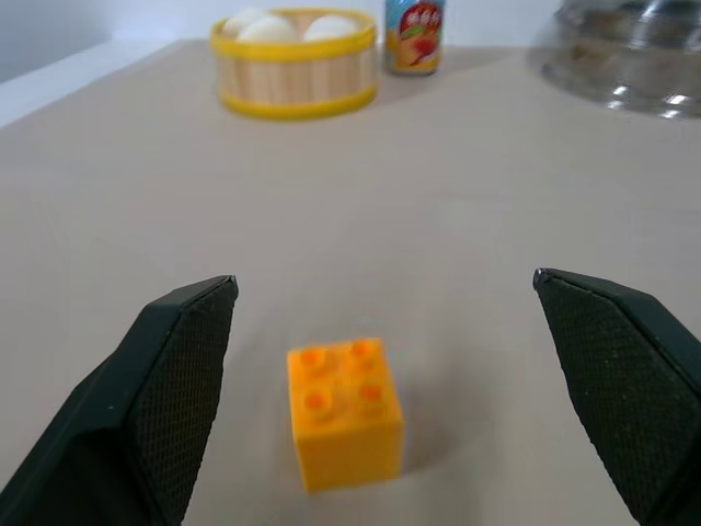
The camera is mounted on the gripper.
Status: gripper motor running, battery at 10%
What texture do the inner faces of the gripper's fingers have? They have a fine, mesh-like grid texture.
How long does the yellow cube at 345,413 measure from end to end? Round it. Reply in plain English. The maximum extent of the yellow cube at 345,413 is roughly 2 inches.
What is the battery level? 10%
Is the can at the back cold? I can't tell from a photo.
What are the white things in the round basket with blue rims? The basket's rims are yellow, not blue, and the white things in it look smooth and rounded, but I can't tell exactly what they are.
